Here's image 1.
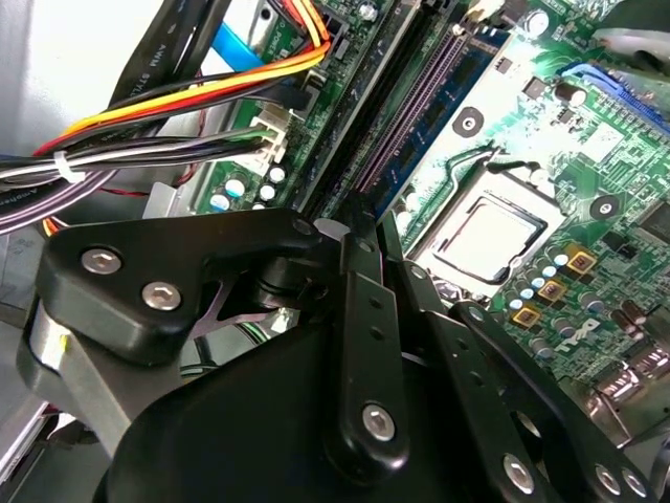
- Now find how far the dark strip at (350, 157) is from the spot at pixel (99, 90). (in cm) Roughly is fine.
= 11
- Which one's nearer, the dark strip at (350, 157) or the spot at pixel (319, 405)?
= spot at pixel (319, 405)
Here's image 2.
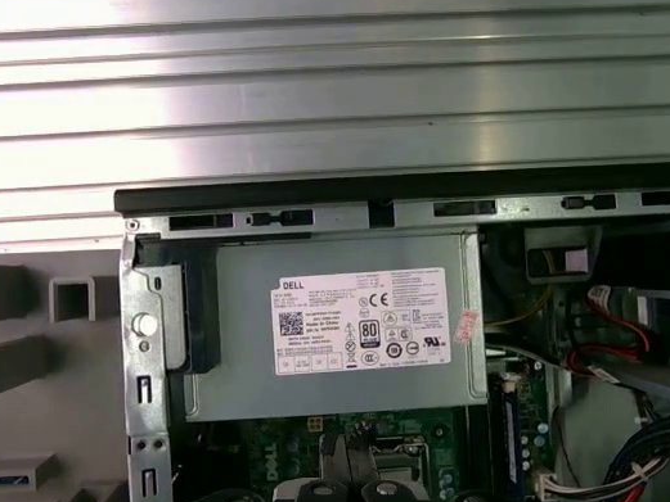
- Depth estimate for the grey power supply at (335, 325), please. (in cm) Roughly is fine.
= 22
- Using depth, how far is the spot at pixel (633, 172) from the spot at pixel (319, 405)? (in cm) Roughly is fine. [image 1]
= 17
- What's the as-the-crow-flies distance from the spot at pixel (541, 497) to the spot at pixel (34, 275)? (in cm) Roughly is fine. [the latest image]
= 39
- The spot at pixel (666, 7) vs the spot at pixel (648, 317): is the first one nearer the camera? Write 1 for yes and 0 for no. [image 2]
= 0
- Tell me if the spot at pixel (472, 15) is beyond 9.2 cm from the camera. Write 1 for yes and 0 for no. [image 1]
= 1
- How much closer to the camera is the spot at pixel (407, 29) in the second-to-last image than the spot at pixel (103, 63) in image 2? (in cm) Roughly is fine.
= 24
